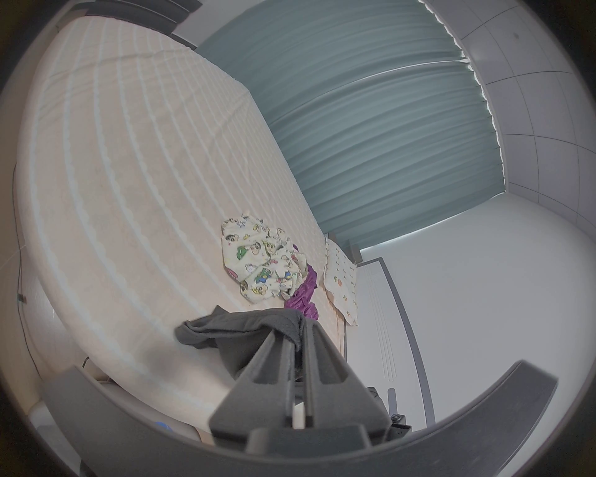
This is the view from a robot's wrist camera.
[request] Determine the distance from point (174, 219) to point (257, 255).
1) 221 millimetres
2) 451 millimetres
3) 920 millimetres
[reply] 1
[request] Determine the distance from point (369, 210) to point (304, 235).
1) 1932 millimetres
2) 1020 millimetres
3) 3656 millimetres
[reply] 2
[request] Determine the distance from point (332, 267) to point (432, 267).
1) 1842 millimetres
2) 877 millimetres
[reply] 2
[request] I want to know how far point (257, 255) is from the camera.
1) 426 millimetres
2) 228 millimetres
[reply] 1
[request] Give me the range from the camera to point (304, 235).
1) 1002 millimetres
2) 645 millimetres
[reply] 1
